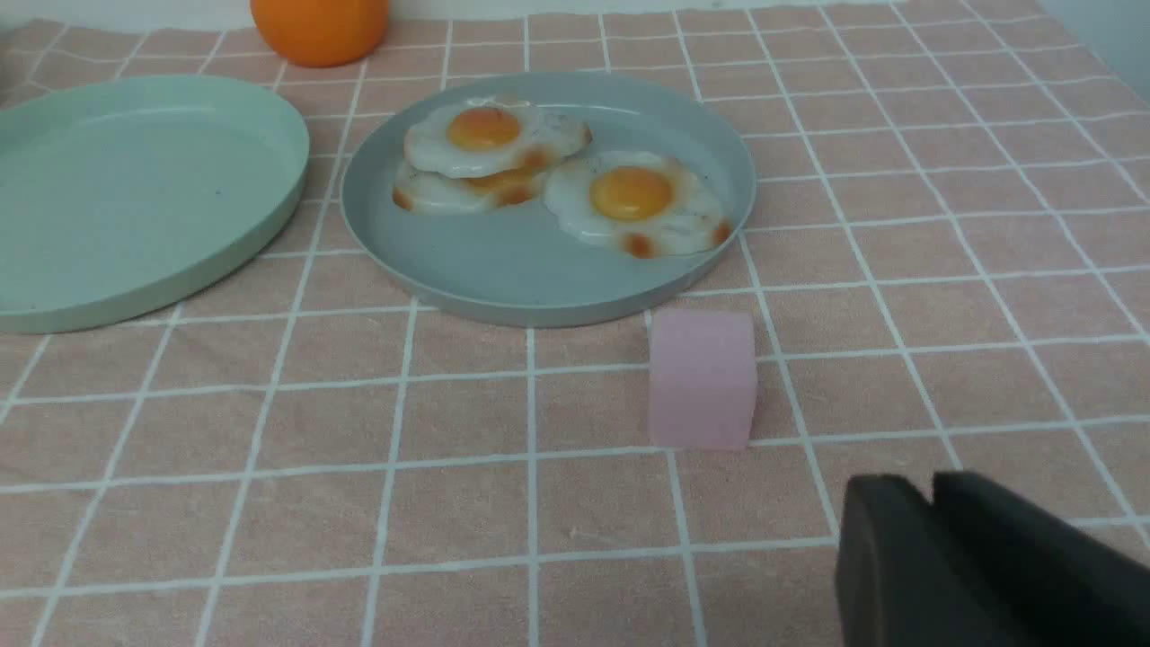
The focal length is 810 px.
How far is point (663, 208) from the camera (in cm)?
36.5
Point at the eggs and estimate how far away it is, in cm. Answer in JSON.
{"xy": [634, 199], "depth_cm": 36.6}
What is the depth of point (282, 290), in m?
0.333
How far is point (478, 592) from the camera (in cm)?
24.1
